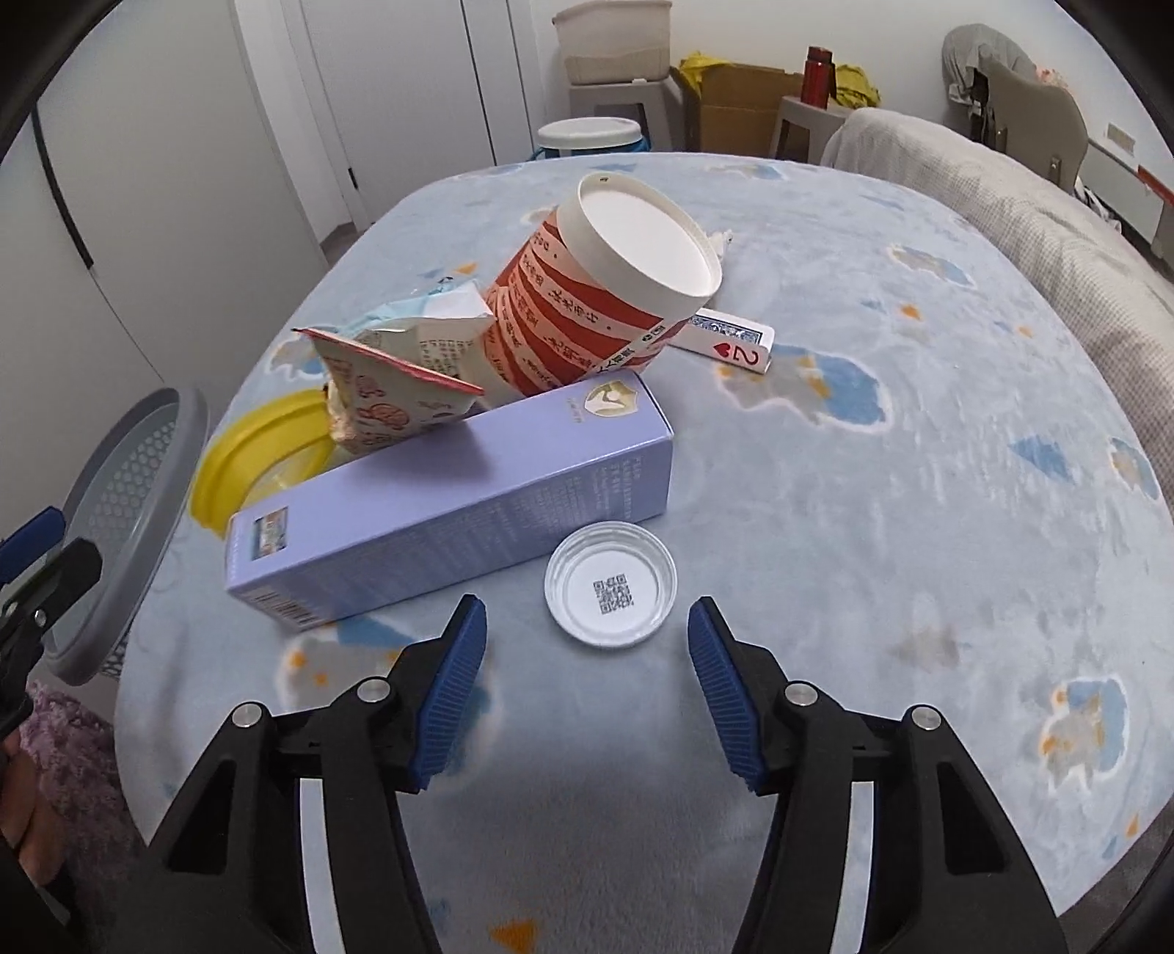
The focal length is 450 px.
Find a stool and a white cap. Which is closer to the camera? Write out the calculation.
Stool: at (662, 124), depth ≈ 100.1 cm
White cap: at (609, 577), depth ≈ 14.7 cm
Comparison: 14.7 < 100.1
Answer: white cap
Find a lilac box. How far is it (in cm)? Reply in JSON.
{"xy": [478, 494], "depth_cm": 11.8}
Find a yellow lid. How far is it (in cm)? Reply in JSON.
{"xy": [279, 445], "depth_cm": 12.9}
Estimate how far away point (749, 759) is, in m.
0.068
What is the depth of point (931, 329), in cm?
20.7
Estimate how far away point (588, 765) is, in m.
0.114
